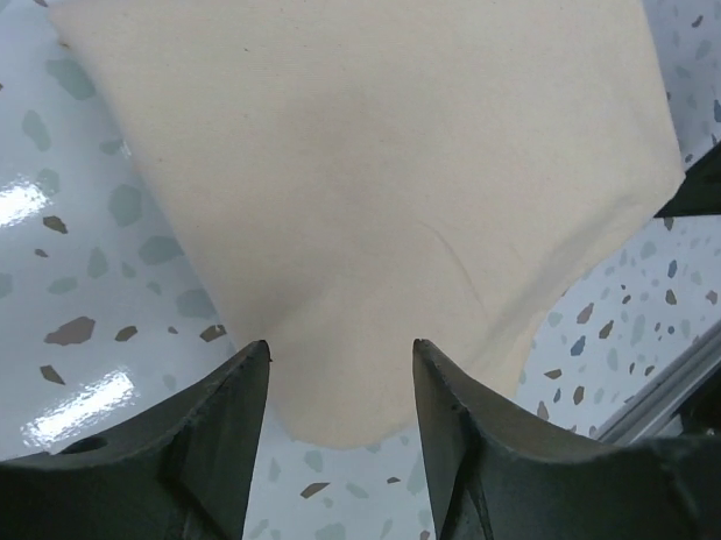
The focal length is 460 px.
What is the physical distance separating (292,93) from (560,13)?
151mm

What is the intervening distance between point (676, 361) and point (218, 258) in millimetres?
428

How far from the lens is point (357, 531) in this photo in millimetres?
297

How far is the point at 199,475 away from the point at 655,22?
1.373 ft

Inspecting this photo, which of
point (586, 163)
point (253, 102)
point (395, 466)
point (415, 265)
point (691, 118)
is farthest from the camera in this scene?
point (691, 118)

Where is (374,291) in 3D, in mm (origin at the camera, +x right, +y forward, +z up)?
(7, 216, -10)

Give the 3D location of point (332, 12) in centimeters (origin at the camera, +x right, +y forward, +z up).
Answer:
(-1.2, 19.2, 11.0)

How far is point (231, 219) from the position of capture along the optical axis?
0.614 ft

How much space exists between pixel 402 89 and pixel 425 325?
11.3 cm

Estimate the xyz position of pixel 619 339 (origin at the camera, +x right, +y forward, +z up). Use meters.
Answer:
(0.217, 0.374, -0.058)

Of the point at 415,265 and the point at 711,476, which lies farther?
the point at 415,265

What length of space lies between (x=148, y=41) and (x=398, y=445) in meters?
0.262

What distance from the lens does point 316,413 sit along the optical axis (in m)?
0.217

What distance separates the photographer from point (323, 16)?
7.51 inches

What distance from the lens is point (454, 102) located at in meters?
0.215

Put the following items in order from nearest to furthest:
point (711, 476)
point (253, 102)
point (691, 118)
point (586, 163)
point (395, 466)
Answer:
point (711, 476), point (253, 102), point (586, 163), point (395, 466), point (691, 118)

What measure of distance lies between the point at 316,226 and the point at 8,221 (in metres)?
0.133

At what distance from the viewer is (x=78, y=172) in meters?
0.204

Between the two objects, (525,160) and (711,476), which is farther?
(525,160)

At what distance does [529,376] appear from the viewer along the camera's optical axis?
338 mm

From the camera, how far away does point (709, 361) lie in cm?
43.5

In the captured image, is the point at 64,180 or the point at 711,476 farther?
the point at 64,180

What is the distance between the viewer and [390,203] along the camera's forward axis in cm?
21.2
